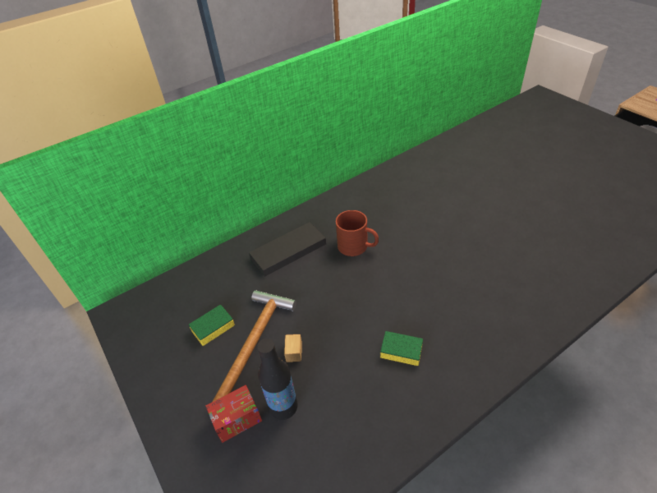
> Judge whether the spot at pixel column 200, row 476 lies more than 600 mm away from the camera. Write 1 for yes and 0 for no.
1
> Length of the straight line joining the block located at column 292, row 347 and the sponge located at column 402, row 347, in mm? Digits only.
242
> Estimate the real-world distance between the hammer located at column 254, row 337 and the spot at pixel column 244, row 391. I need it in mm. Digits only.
157
